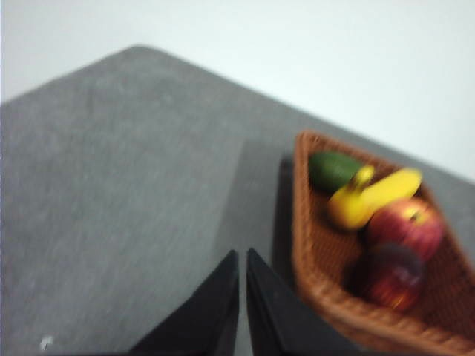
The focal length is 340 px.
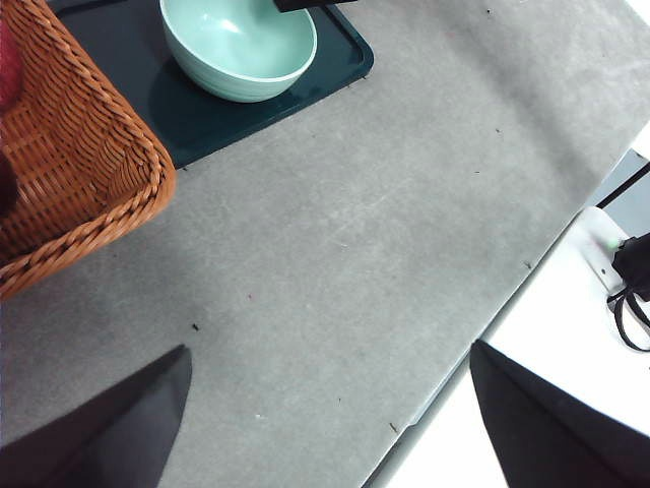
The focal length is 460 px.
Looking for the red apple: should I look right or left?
Left

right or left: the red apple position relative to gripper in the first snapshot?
Right

